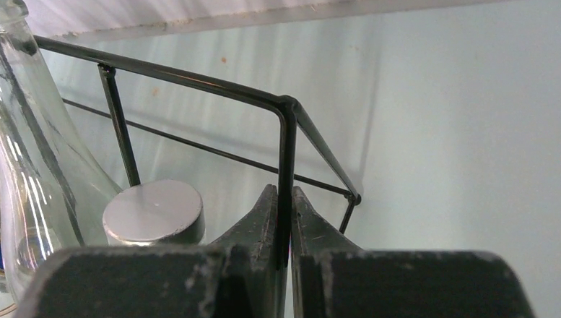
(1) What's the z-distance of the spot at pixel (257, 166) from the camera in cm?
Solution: Approximately 31.3 centimetres
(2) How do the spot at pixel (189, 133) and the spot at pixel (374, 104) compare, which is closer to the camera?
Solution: The spot at pixel (374, 104)
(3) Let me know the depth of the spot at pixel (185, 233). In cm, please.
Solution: Approximately 10.4 centimetres
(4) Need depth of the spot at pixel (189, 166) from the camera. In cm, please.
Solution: Approximately 34.0 centimetres
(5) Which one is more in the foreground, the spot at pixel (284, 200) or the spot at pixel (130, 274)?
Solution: The spot at pixel (130, 274)
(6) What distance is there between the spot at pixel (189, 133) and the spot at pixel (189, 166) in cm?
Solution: Approximately 3.9 centimetres
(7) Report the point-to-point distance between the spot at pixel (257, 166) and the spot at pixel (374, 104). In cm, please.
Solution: Approximately 13.0 centimetres
